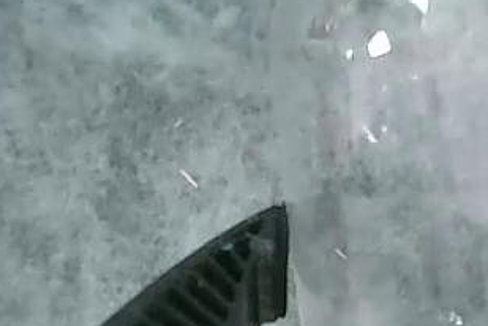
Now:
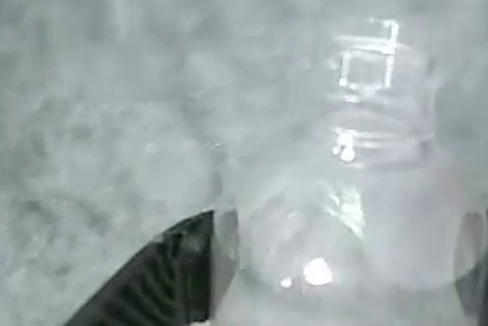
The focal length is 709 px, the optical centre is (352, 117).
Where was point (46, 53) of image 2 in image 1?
[73, 294]
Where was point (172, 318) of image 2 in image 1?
on the gripper
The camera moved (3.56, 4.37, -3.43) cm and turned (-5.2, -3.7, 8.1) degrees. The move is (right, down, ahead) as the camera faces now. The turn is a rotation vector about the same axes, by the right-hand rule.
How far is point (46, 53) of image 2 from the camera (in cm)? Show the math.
In image 1: (73, 294)
Lens distortion: small
Corrected for the turn = (73, 294) rotated by (5.2, 3.7, -8.1) degrees = (151, 257)
Shift in y = 257 - 53 = 204 px
Pixels from centre = 257 - 117 = 140 px
Depth = (focal length * move down - pixels from centre * move ahead) / shift = (709 * 4.37 - 140 * (-3.43)) / 204 = (3098.33 - (-480.2)) / 204 = 3578.53 / 204 = 17.5 cm
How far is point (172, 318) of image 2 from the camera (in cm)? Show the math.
In image 1: it moves with the camera, so can't triangulate
Estimated depth ~ 10.2 cm
